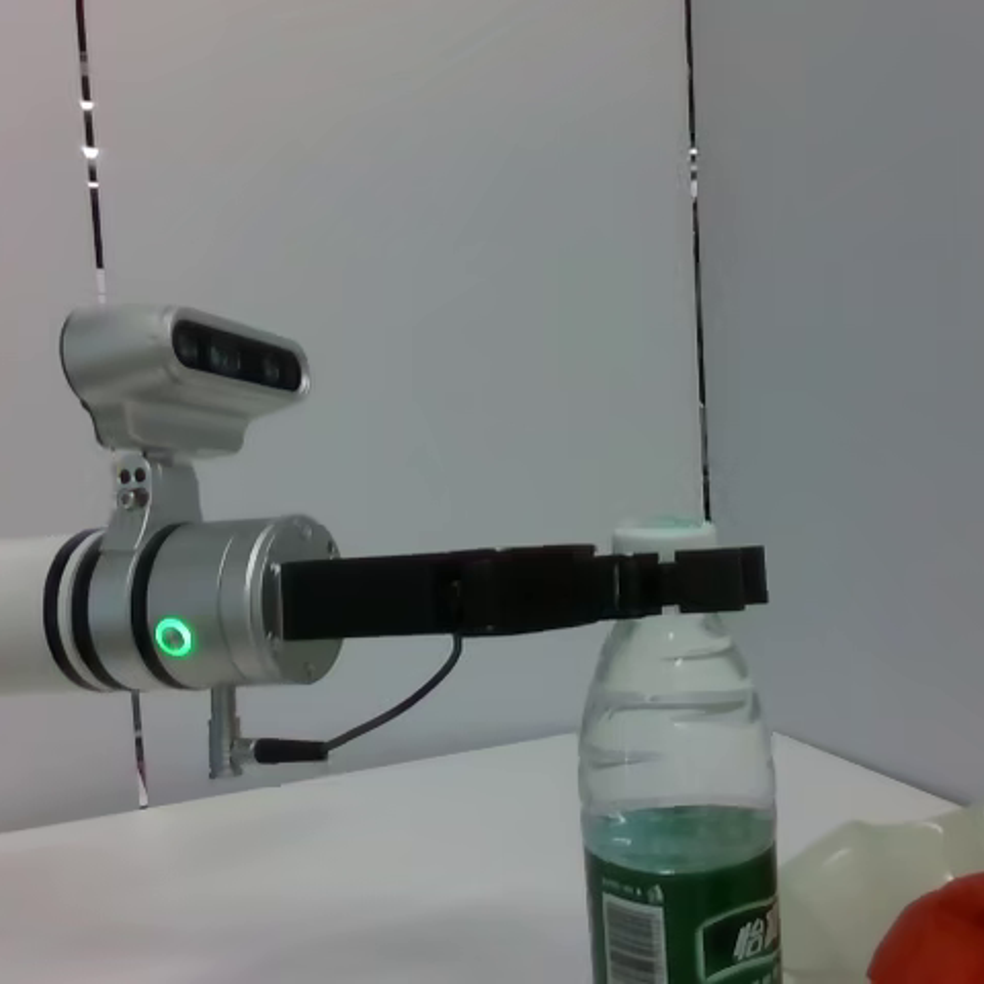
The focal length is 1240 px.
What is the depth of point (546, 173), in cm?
85.5
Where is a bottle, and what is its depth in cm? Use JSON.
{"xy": [677, 773], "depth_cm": 37.8}
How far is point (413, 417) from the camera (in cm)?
83.2
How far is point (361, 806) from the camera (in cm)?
73.3
